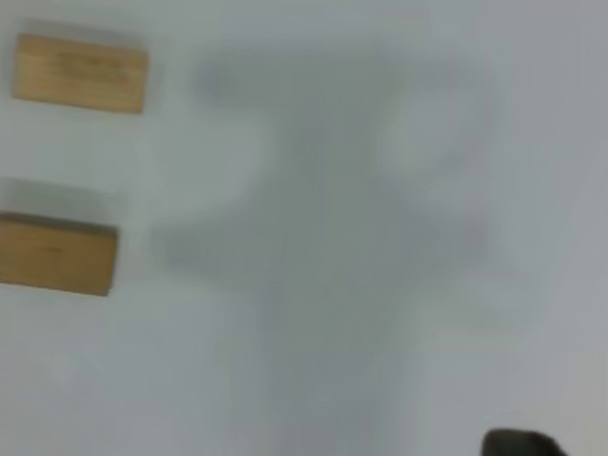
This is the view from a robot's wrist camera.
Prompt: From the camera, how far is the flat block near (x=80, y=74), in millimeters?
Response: About 468 mm.

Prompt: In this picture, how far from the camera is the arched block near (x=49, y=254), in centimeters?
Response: 45.7 cm from the camera.

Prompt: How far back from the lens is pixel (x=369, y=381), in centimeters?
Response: It's about 51.6 cm away.

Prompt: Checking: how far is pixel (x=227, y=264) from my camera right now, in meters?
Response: I'd say 0.500 m.

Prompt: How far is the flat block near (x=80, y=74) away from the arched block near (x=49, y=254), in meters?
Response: It comes to 0.088 m.

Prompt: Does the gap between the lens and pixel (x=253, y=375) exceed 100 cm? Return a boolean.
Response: False

